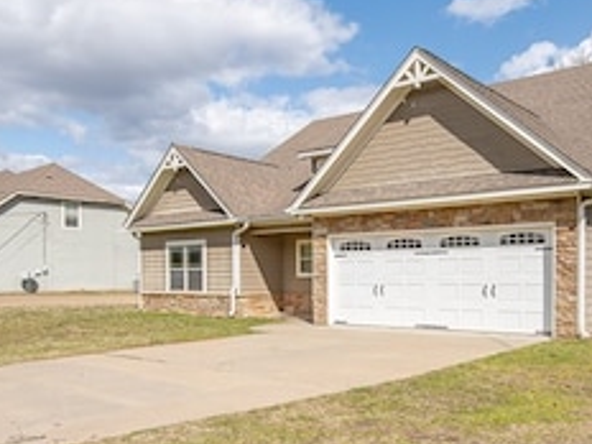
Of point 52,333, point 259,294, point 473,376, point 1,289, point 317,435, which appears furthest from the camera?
point 1,289

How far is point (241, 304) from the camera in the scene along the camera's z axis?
18485 millimetres

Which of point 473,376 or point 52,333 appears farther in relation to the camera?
point 52,333

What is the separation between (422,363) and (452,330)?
405cm

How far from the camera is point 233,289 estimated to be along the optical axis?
18.5m

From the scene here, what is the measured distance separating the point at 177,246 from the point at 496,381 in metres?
13.9

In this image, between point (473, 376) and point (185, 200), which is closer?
point (473, 376)

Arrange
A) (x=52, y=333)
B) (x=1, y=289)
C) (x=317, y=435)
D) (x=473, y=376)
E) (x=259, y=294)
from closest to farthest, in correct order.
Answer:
(x=317, y=435)
(x=473, y=376)
(x=52, y=333)
(x=259, y=294)
(x=1, y=289)

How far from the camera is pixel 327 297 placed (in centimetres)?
1551

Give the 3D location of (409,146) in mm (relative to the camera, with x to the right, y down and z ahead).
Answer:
(2620, -1634, 15019)

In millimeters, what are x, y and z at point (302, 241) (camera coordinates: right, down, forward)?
(272, 618, 19103)

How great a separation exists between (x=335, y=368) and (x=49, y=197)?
31.3m

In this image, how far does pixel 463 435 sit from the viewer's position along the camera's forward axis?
5.47 m

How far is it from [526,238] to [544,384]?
17.7ft

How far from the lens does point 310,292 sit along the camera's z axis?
61.6 ft

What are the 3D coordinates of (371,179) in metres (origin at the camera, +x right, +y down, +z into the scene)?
(1.82, -0.92, 15.53)

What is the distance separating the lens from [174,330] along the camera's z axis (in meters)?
14.8

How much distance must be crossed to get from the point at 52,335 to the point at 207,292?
5.66 metres

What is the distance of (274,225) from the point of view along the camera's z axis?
17981mm

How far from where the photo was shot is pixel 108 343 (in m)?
12.8

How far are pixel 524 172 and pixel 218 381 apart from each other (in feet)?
25.5

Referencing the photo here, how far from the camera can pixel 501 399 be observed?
6.88m
